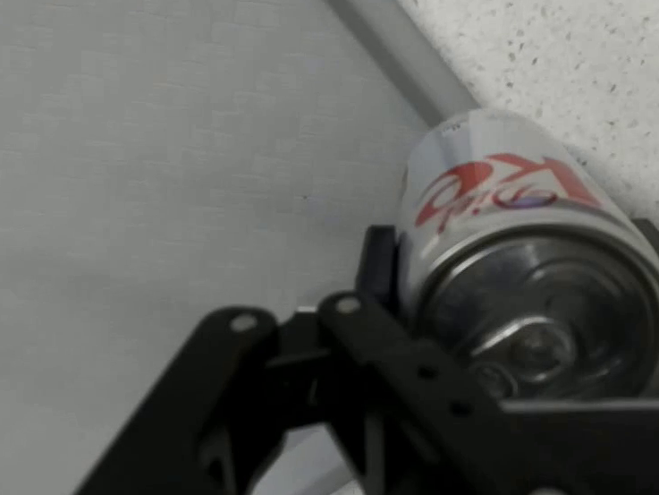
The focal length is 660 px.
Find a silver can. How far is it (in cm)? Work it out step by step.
Location: (535, 288)
Opposite edges: (400, 254), (654, 254)
Size in the image = 654 - 400 = 254 px
Physical size ≈ 5.3 cm
Distance from the camera = focal length · physical size / size in the image = 660 · 5.3 / 254 = 13.8 cm
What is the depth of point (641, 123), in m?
0.247
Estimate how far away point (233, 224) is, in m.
0.270
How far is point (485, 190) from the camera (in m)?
0.150
